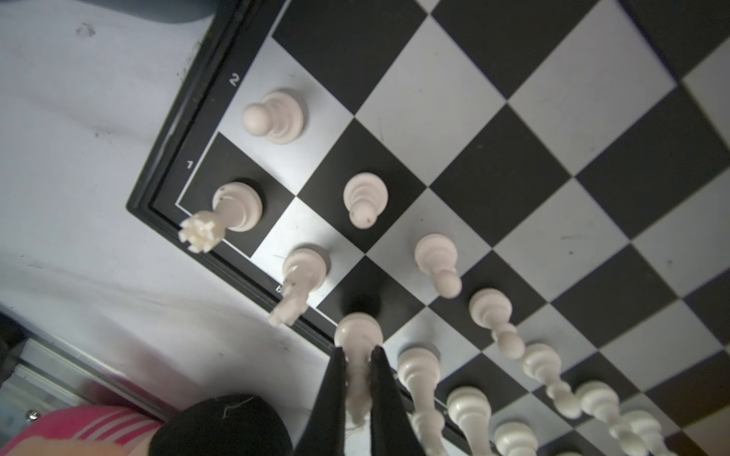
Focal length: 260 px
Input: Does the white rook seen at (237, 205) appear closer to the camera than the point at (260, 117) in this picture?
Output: no
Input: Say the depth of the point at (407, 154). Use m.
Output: 0.091 meters
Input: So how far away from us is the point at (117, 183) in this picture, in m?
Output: 0.125 meters
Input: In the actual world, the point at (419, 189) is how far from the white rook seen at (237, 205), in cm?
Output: 6.7 centimeters
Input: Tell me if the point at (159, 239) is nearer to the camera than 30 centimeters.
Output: yes
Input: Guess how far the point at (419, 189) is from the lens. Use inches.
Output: 3.7 inches
